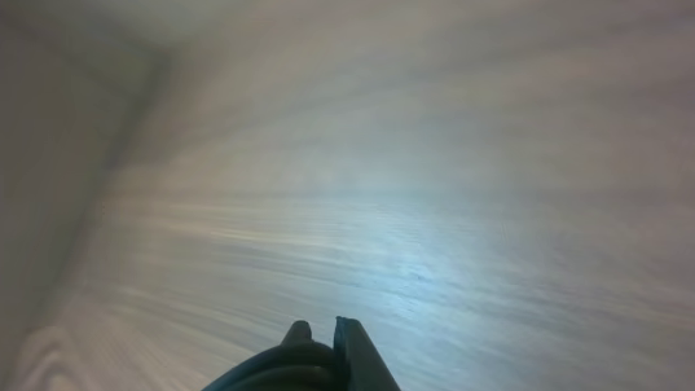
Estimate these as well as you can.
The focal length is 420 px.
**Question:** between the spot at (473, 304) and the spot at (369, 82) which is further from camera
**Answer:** the spot at (369, 82)

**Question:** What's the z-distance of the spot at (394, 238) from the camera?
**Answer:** ~28.6 centimetres

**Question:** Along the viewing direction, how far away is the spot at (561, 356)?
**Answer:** ~19.9 centimetres

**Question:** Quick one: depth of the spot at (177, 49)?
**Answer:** ~79.5 centimetres

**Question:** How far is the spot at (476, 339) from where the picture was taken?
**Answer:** ~22.6 centimetres

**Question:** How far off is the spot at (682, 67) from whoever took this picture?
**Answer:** ~21.5 centimetres

